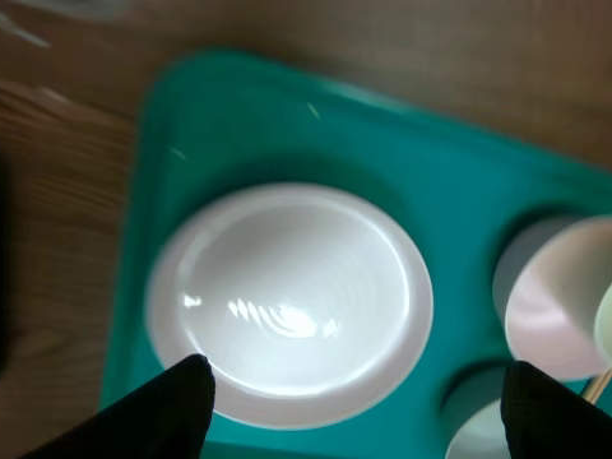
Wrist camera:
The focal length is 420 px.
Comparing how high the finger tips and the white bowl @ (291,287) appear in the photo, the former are lower.
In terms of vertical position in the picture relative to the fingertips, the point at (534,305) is further up.
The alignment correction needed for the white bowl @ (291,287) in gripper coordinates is 4.7 centimetres to the left and 8.7 centimetres down.
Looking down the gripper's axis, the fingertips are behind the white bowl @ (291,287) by 16.6 centimetres.
